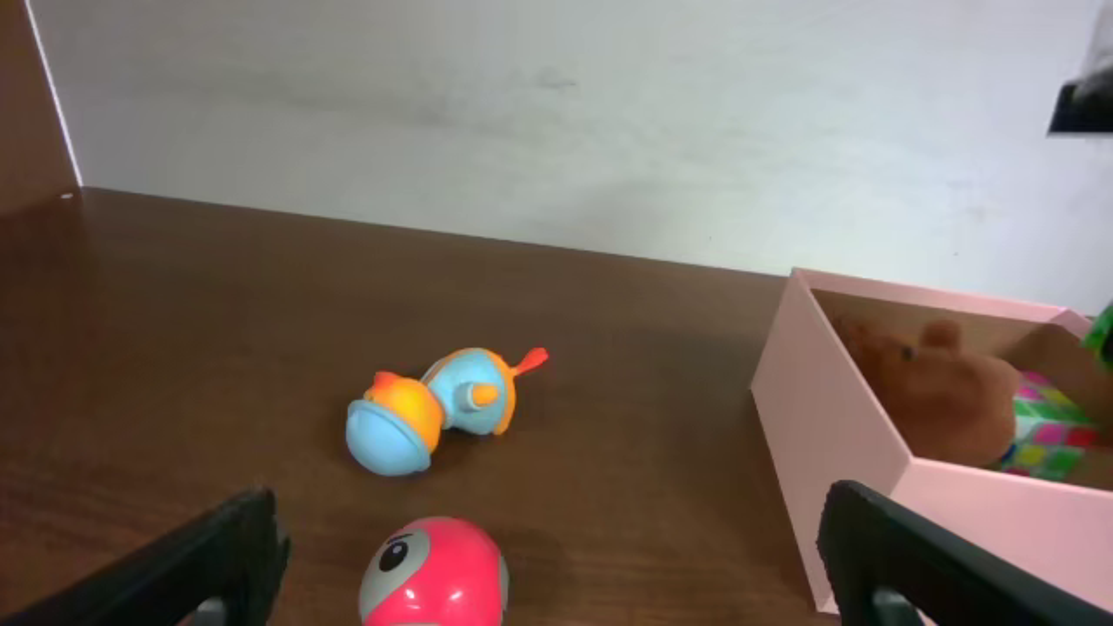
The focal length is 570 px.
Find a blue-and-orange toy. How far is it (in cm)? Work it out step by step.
Pixel: (461, 399)
Edges: (347, 436), (513, 390)
Size in pixels = √((513 − 347)² + (436 − 390)²) = 172 px
True size ≈ 9.7 cm
Distance from the camera = focal length × true size ÷ size in pixels = 570 × 9.7 ÷ 172 = 32.1 cm
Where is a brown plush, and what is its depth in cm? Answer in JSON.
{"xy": [945, 388], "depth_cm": 32.4}
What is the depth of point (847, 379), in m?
0.298
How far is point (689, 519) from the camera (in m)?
0.319
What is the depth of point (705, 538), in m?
0.308
